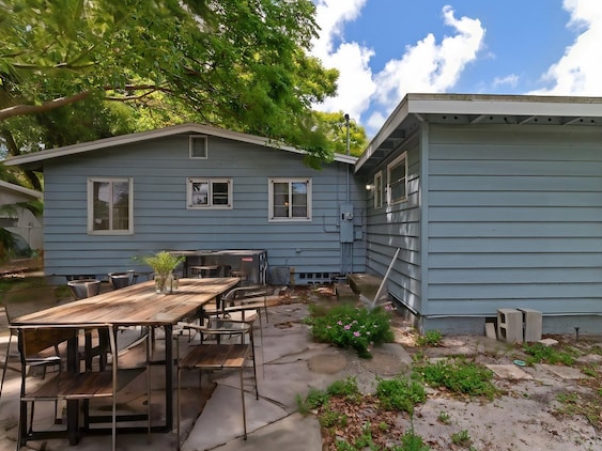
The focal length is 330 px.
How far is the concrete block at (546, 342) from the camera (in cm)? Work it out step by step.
Opposite edges: (537, 341), (558, 341)
True size ≈ 25.2 cm
Size in the image = 558 - 537 = 21 px
Distance from the camera = focal length × true size / size in the image = 330 × 25.2 / 21 = 396.0 cm
